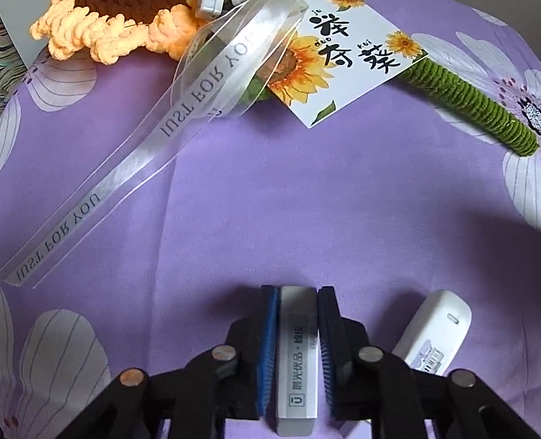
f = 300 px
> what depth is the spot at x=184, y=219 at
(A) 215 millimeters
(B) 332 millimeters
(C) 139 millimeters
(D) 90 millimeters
(C)
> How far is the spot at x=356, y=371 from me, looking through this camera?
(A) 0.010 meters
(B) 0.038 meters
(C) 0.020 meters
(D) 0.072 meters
(D)
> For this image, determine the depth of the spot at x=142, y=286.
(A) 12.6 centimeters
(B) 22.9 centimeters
(A)
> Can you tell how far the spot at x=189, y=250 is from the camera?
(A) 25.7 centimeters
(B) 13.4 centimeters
(B)
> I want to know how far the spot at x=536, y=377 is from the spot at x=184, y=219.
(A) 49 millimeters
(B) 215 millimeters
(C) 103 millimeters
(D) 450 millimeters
(B)
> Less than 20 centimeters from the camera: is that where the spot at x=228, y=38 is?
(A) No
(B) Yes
(B)
